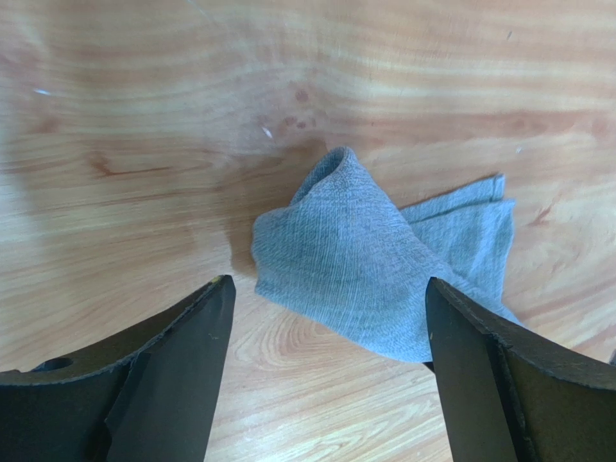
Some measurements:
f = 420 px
Measured from the camera, the surface at (0, 181) is 0.133 m away.
As the crow flies, the surface at (119, 260) to the surface at (48, 57) is 0.069 m.
The scene depth at the surface at (273, 407) is 0.213 m.
From the surface at (272, 194) to the surface at (0, 181) it is 0.091 m.
The surface at (48, 57) lies at roughly 0.129 m from the camera.
